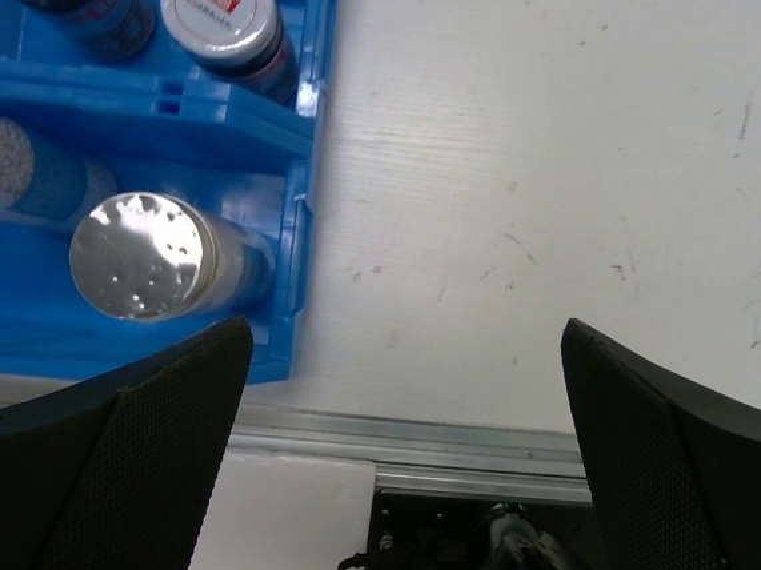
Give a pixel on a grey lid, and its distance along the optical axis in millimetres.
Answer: (217, 3), 283mm
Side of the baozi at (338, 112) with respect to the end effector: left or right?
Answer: I'd need a view that shows the baozi, and this one doesn't.
